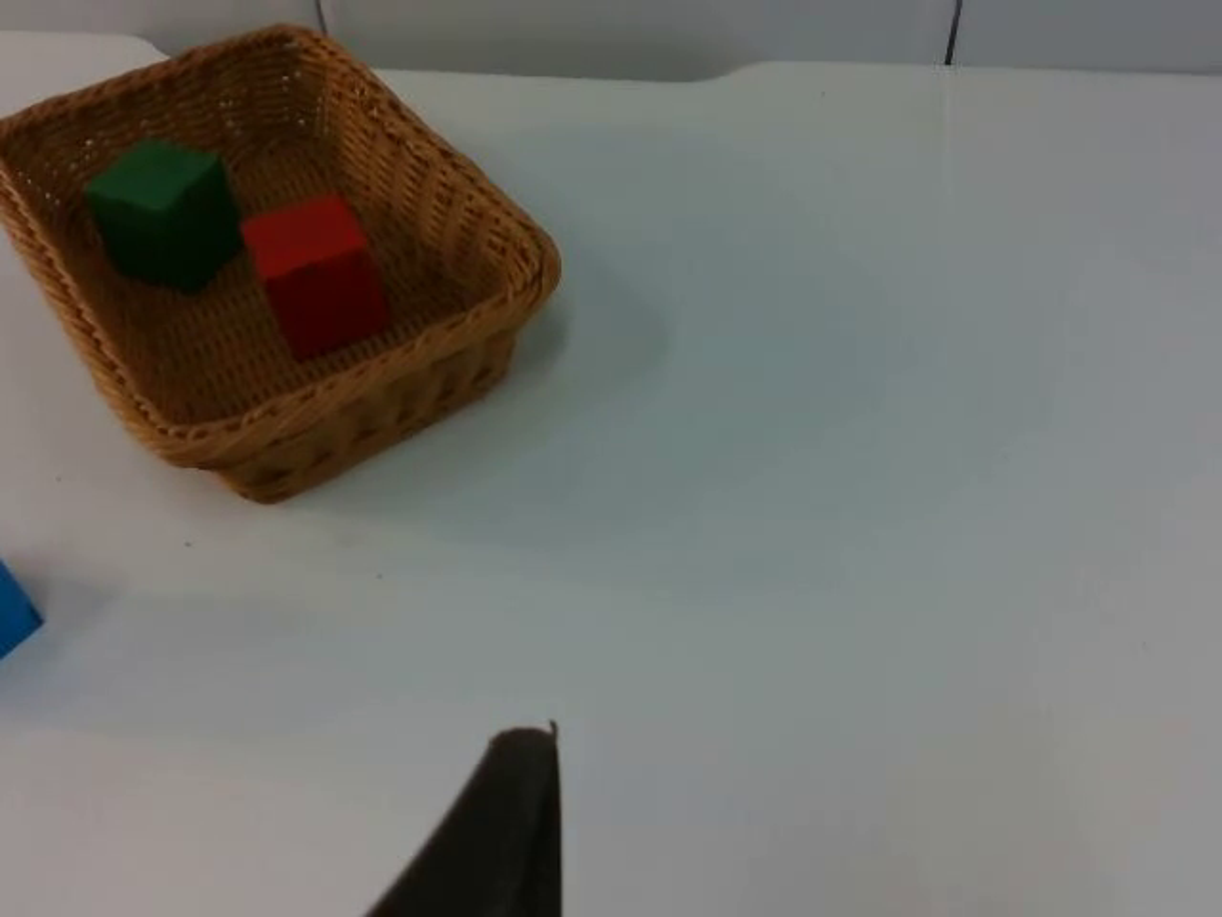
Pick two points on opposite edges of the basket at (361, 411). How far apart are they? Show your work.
Real size ~ 19.7 cm
Edge pixels: (74, 349), (449, 145)
Size in the image = sqrt((449 - 74)**2 + (349 - 145)**2) = 427 px
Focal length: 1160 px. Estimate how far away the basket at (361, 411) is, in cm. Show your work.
Depth = focal length * real size / size in the image = 1160 * 19.7 / 427 = 53.5 cm
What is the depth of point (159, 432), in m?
0.453
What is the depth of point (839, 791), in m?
0.413
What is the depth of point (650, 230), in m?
0.625
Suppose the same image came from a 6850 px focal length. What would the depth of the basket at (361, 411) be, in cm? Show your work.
Depth = focal length * real size / size in the image = 6850 * 19.7 / 427 = 316.0 cm
